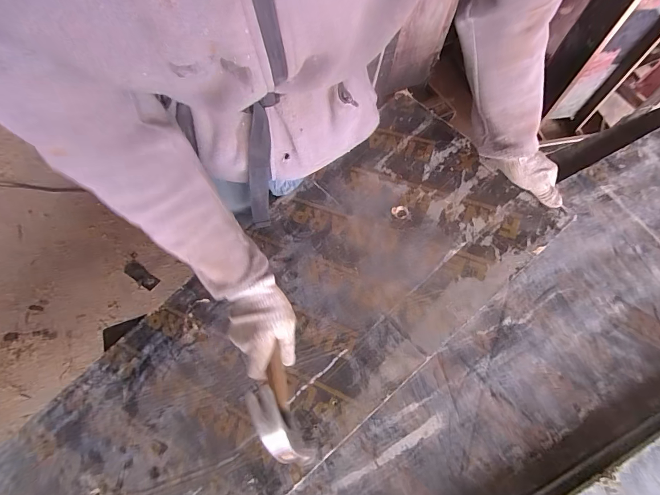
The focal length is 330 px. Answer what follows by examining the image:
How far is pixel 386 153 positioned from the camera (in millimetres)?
649

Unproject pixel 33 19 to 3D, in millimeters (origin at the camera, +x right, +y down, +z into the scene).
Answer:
(-167, -128, 187)

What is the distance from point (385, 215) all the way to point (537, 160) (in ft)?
0.83

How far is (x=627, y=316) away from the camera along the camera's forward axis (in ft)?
2.09

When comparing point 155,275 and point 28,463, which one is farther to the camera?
point 155,275

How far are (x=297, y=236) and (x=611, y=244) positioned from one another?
0.66m

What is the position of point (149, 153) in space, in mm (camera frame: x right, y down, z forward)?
(-201, -104, 369)

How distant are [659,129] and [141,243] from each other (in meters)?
1.83

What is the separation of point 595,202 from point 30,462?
1.23 m

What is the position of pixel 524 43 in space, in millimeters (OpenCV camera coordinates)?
(244, -256, 418)

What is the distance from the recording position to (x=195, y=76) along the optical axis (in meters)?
0.26

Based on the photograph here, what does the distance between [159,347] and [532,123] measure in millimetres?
724

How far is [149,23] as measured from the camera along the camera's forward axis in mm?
204

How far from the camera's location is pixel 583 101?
5.708 feet

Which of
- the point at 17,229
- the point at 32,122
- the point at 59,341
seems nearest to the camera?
the point at 32,122

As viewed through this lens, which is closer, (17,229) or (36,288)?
(36,288)

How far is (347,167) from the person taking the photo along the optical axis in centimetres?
65.7

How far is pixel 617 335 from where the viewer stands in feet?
2.05

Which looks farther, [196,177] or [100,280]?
[100,280]

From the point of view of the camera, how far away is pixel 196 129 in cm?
47.7

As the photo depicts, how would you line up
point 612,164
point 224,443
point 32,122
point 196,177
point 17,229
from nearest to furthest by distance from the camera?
1. point 32,122
2. point 196,177
3. point 224,443
4. point 612,164
5. point 17,229

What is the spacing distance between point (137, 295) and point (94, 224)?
0.48 m

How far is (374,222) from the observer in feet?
2.01
